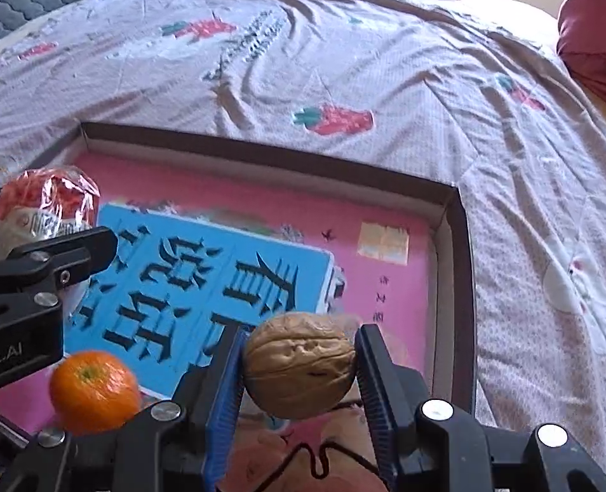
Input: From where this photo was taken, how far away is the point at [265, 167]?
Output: 27 cm or so.
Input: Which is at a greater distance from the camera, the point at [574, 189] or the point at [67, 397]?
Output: Looks like the point at [574, 189].
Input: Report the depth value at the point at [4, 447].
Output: Somewhere near 11 cm.
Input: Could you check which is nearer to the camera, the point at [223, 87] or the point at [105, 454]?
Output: It's the point at [105, 454].
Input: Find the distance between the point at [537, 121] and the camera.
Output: 37 cm, roughly.
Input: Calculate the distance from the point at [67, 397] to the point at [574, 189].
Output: approx 41 cm
